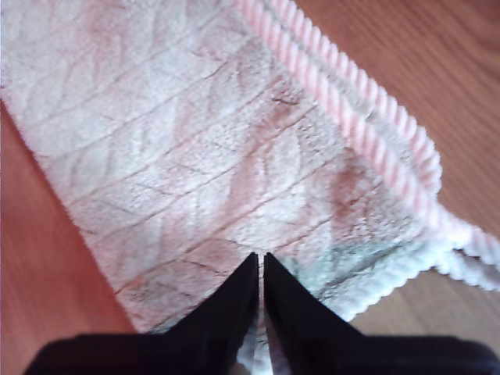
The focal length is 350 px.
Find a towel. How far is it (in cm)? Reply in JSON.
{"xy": [172, 141], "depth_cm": 15.7}
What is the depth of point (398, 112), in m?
0.15
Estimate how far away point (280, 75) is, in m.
0.15
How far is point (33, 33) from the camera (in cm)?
17.6
